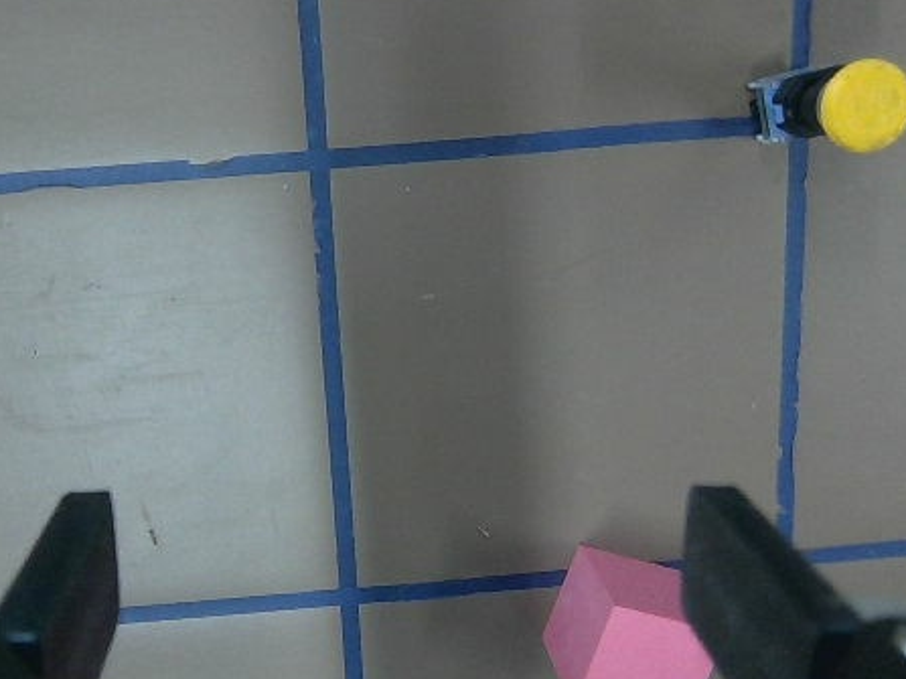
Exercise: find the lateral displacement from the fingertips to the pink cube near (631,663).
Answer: 5.1 inches to the right
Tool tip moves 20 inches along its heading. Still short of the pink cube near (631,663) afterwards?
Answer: no
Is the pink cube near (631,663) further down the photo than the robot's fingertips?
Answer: yes
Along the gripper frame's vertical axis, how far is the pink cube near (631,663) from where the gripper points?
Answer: 8.3 inches down
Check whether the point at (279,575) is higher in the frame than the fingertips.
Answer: no
